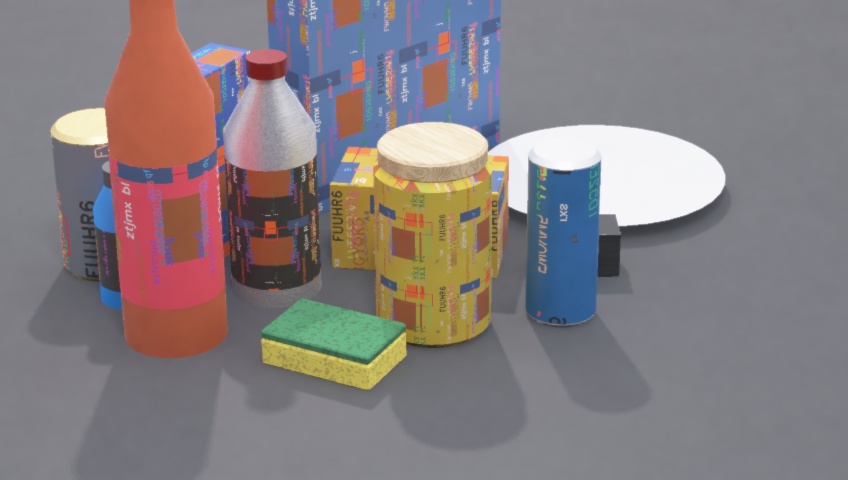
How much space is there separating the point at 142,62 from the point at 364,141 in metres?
0.341

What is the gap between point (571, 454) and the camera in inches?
48.96

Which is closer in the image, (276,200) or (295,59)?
(276,200)

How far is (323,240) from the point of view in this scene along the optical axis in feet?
5.040

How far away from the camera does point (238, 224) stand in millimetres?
1412

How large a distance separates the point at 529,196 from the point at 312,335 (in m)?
0.188

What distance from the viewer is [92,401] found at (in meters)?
1.310

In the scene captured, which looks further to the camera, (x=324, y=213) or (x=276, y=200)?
(x=324, y=213)

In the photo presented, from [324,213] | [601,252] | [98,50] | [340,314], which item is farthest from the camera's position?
[98,50]

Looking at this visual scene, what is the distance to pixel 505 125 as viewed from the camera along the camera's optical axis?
1.752m

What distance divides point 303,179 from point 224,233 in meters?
0.131

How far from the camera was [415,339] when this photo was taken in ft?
4.483

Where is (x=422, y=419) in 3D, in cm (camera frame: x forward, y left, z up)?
(128.5, 0.1, -12.2)

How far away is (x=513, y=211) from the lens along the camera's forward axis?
5.194ft

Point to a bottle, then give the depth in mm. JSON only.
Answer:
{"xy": [272, 189], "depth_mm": 1388}

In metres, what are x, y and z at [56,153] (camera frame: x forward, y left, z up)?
(1.436, 0.280, 0.066)

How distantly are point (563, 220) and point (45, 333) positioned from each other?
392 millimetres

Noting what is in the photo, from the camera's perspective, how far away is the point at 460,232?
4.368ft

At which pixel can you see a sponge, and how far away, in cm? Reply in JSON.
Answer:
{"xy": [334, 344], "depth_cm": 132.4}
